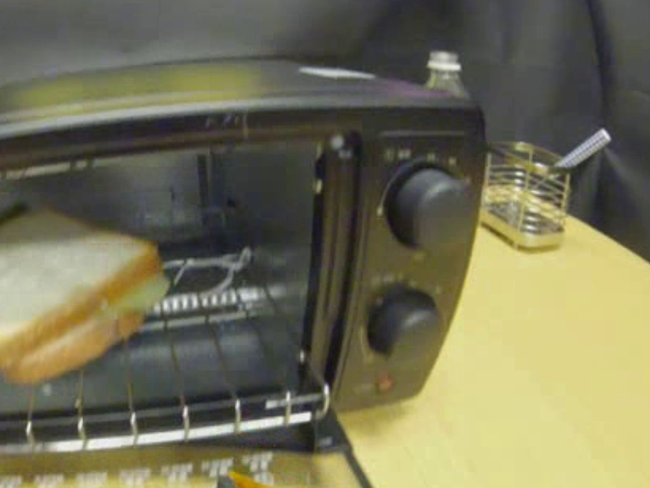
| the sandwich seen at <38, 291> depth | 0.201 metres |
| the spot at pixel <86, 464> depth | 0.237 metres |
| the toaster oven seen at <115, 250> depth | 0.230 metres |
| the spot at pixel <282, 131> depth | 0.191 metres |
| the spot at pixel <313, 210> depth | 0.225 metres |
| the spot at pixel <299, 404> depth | 0.246 metres |
